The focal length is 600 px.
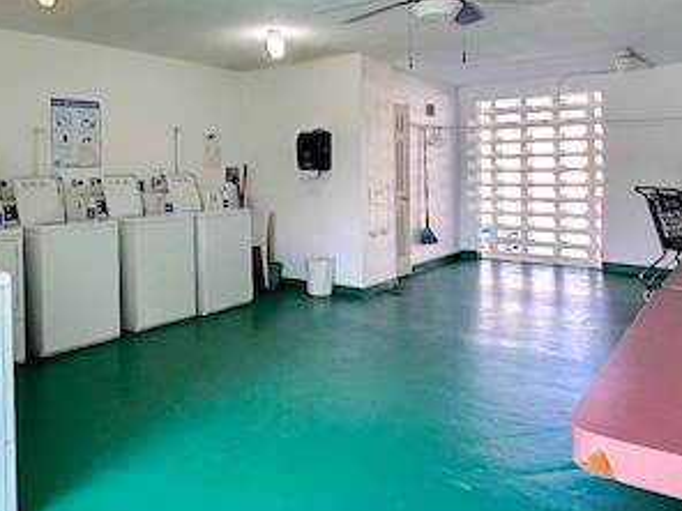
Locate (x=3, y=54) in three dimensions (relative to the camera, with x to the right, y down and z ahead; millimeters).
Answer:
(-2544, -1515, 4037)

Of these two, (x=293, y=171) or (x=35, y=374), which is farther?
(x=293, y=171)

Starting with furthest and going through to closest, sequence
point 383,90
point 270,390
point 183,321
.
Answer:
point 383,90 → point 183,321 → point 270,390

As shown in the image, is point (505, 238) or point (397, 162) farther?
point (505, 238)

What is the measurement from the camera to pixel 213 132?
602cm

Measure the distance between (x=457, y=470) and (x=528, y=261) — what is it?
5835 mm

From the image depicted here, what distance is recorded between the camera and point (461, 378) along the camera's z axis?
3.86 m

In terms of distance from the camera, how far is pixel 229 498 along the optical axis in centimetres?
240

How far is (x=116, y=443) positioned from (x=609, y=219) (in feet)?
21.1

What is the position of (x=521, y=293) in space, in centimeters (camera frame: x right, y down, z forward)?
(169, 31, 644)

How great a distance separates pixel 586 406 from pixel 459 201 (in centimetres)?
725

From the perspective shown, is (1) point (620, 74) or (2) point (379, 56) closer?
(2) point (379, 56)

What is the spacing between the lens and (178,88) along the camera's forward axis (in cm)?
554

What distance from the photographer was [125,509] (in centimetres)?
227

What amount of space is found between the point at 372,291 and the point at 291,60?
7.91 ft

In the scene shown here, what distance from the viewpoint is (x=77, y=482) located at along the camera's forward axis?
95.5 inches

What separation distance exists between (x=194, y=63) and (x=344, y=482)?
4.41 m

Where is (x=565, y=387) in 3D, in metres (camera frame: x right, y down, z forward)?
(1.20, 0.70, 3.78)

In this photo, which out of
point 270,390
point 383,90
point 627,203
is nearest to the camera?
point 270,390

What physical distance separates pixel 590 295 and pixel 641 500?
3.95 m

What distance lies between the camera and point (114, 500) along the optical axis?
2320 millimetres

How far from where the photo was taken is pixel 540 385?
12.5 ft

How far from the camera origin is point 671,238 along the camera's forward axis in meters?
5.16
